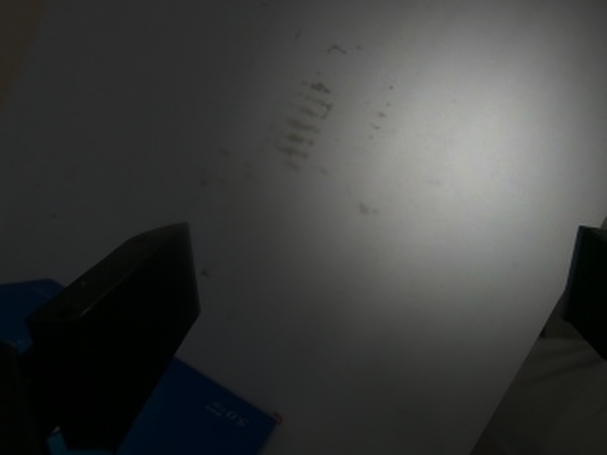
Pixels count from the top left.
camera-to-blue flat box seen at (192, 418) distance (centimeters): 31
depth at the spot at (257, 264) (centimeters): 35
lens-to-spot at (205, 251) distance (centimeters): 36
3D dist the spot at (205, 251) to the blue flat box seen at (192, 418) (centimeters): 13
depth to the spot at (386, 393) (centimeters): 32
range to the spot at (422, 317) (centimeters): 32
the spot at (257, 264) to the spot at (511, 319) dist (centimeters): 21
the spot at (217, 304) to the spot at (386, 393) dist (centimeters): 16
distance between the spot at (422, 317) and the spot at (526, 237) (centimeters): 10
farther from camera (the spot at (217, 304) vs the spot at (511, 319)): spot at (217, 304)
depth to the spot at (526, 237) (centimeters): 30
